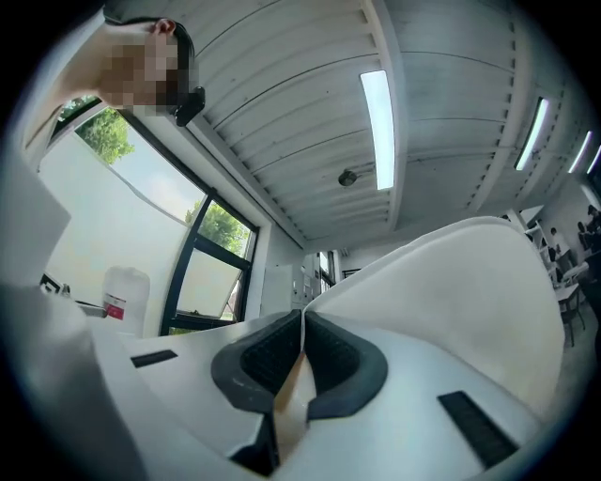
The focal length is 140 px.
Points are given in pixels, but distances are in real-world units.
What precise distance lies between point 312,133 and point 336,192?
0.91 m

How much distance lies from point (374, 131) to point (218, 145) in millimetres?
1559

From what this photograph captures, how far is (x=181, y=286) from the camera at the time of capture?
1.04 metres

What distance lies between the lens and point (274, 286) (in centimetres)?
166.2

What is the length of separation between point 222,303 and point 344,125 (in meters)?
2.47

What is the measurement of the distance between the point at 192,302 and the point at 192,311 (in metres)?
0.09

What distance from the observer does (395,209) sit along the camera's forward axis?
6.544ft

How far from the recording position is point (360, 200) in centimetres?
212.5

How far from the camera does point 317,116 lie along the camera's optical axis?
1.13 metres

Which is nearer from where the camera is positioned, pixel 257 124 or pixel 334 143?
pixel 257 124

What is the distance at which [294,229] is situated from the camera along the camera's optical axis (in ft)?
9.03

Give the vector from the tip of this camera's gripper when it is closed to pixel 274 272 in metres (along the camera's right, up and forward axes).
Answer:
(-0.361, -0.350, 1.642)

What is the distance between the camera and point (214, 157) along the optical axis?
129.8 cm

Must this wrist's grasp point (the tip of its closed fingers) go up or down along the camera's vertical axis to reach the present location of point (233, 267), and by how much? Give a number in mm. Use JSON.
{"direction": "down", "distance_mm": 305}

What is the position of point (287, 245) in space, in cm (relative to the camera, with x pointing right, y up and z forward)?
(-29.5, -8.4, 260.9)

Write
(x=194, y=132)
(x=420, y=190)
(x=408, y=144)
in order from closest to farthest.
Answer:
(x=194, y=132) → (x=408, y=144) → (x=420, y=190)

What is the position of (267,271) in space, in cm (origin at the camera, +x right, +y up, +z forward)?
(-48.3, -39.5, 181.6)

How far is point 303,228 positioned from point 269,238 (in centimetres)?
94.5

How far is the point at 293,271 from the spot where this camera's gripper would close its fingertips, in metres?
1.61

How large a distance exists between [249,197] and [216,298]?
1.35m

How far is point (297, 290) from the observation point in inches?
64.86

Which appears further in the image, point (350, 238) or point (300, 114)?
point (350, 238)

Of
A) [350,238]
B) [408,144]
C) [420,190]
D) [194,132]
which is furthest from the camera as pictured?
[350,238]

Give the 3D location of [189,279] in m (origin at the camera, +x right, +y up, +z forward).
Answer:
(-1.201, -0.402, 1.222)

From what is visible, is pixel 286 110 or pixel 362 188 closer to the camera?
pixel 286 110

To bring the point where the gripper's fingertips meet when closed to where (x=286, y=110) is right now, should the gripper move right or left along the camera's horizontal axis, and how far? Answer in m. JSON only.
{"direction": "left", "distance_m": 0.157}

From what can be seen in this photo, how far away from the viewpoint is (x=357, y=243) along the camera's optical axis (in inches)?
108.96
